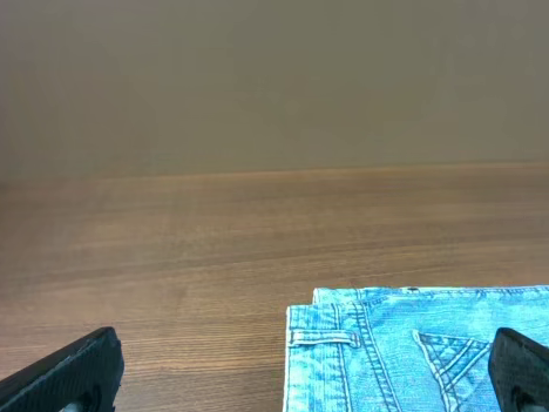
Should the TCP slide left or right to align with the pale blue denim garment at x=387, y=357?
Right.

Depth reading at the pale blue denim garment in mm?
It's 265 millimeters away.

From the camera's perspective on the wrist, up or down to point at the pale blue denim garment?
Down from the camera's view.

